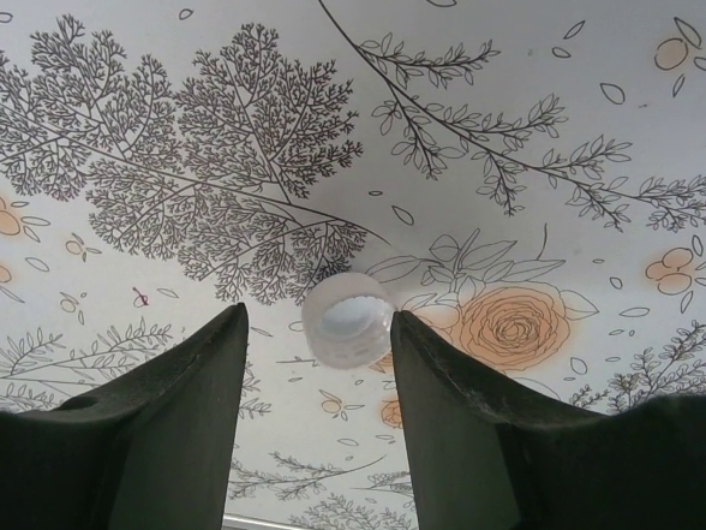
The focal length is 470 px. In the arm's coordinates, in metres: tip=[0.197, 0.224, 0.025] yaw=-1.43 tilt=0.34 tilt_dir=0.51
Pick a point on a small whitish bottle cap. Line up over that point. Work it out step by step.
Small whitish bottle cap: at (348, 319)
Where the gripper would land: (322, 301)
Gap right in the image ~ 0.009 m
Gap up in the image ~ -0.005 m
Image right, in the arm's axes = (cos(yaw), sin(yaw)) = (cos(-1.43), sin(-1.43)) = (0.140, -0.990)
Image up, in the arm's axes = (-sin(yaw), cos(yaw)) = (0.990, 0.140)
Move = gap right * image right + gap up * image up = 0.009 * (0.140, -0.990) + (-0.005) * (0.990, 0.140) = (-0.004, -0.010) m
Target = tip + move = (0.197, 0.224) + (-0.004, -0.010) = (0.193, 0.214) m
Distance to move = sqrt((-0.004)**2 + (-0.010)**2) = 0.011 m
Already lined up (within 0.02 m)? 0.011 < 0.02, so yes
